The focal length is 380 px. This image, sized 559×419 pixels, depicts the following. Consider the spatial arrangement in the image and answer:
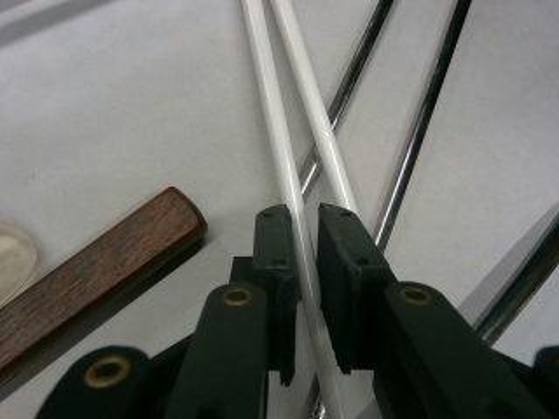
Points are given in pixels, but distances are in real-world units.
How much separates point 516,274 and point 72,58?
0.537ft

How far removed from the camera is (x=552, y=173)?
146mm

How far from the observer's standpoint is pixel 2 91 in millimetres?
114

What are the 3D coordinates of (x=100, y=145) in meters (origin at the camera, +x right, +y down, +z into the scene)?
(-0.055, -0.020, 0.114)

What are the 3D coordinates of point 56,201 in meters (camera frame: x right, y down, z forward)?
(-0.064, -0.002, 0.106)

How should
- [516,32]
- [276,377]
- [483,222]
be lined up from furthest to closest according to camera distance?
[516,32] → [483,222] → [276,377]

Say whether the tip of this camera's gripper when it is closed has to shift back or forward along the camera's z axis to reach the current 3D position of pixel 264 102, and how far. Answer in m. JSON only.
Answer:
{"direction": "forward", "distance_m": 0.018}

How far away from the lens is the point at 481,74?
157mm

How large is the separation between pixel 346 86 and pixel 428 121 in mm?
33

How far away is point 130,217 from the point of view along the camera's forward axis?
99 mm

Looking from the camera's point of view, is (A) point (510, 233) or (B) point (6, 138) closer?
(B) point (6, 138)

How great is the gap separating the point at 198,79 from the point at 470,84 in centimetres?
10.8

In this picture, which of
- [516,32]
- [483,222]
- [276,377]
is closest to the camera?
[276,377]

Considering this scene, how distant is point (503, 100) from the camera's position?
6.09 inches

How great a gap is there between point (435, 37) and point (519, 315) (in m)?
0.113

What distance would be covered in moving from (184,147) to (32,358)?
0.070 meters

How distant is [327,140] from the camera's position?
12.4 centimetres

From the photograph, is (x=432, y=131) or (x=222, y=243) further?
(x=432, y=131)

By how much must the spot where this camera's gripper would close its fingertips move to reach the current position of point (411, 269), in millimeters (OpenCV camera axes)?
(34, 13, 8)

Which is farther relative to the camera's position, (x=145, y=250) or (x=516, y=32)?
(x=516, y=32)

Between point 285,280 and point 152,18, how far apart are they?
0.113m

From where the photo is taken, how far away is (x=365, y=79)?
144 mm

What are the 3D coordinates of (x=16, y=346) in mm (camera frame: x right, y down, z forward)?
(-60, 31, 84)

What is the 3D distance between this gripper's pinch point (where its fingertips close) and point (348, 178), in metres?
0.025

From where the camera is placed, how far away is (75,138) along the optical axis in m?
0.113

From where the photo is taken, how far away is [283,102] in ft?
0.437

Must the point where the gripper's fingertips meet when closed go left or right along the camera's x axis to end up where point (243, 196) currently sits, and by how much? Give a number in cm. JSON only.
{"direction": "left", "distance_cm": 1.9}
